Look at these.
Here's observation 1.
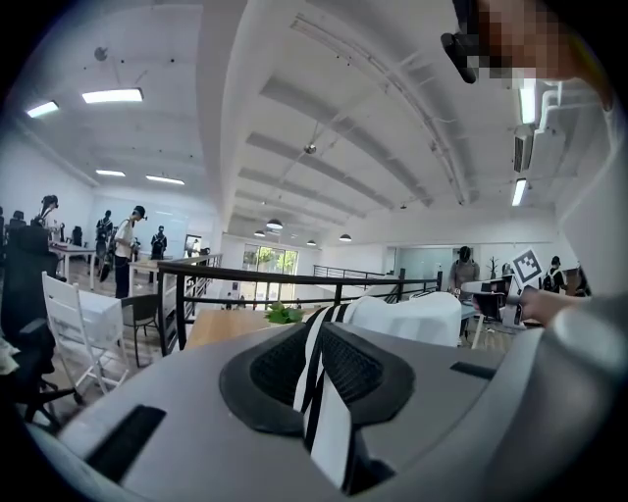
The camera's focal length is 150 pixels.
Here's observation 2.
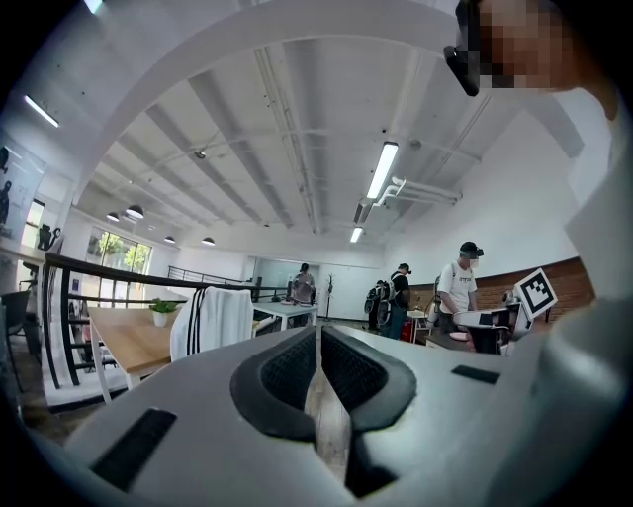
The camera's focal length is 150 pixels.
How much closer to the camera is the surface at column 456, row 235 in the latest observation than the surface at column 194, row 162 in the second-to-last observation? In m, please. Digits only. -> 1.27
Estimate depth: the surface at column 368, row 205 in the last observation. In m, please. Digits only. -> 2.79
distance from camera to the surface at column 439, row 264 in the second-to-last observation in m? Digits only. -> 4.23
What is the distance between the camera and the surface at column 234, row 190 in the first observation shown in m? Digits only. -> 4.92
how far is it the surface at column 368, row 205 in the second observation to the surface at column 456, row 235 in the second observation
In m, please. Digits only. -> 1.80
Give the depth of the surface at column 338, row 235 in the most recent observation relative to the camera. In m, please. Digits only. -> 6.12
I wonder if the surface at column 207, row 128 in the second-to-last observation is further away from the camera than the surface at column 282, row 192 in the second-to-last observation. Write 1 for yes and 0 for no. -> 0
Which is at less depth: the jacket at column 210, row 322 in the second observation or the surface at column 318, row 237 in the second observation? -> jacket at column 210, row 322 in the second observation
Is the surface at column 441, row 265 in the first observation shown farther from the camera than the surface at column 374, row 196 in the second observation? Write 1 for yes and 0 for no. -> 1
